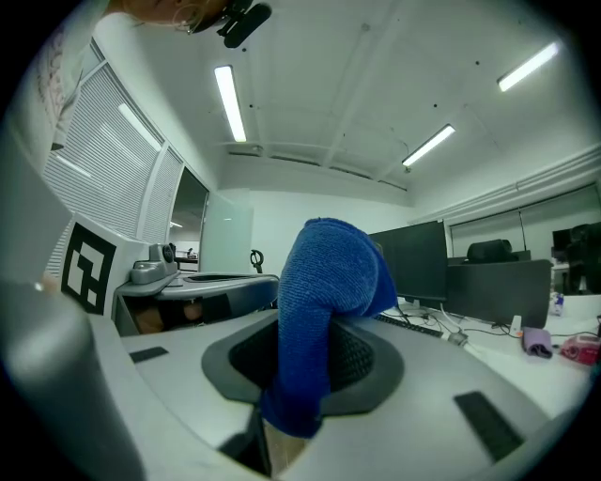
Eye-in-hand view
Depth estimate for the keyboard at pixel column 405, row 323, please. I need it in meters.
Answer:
0.47 m.
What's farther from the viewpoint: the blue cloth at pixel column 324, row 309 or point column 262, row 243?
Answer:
Point column 262, row 243.
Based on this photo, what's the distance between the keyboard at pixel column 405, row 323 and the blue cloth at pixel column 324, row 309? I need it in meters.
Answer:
0.65 m.
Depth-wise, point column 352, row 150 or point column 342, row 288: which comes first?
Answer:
Point column 342, row 288.
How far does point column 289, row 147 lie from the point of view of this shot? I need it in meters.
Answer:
2.89 m.
